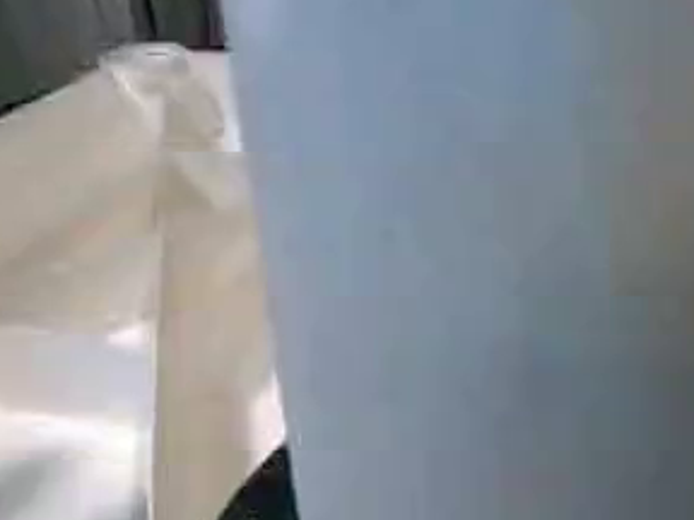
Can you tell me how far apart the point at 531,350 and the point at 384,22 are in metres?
0.02

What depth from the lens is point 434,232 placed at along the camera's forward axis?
0.155 ft

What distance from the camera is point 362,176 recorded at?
0.05m

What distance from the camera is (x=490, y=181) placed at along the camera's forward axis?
4.5cm

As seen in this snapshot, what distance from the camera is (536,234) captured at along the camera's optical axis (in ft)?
0.15

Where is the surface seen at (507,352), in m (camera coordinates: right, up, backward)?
(0.008, -0.005, -0.048)

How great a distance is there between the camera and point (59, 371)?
32.3cm

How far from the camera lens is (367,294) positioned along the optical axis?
0.05 m

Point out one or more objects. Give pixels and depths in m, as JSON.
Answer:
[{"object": "leg", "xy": [685, 280], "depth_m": 0.044}]

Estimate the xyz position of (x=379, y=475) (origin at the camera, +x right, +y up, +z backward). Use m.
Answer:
(0.002, -0.013, -0.055)

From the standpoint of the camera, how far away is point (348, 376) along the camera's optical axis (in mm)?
55

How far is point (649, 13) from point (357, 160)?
1.6cm

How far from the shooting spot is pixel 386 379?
0.172 ft
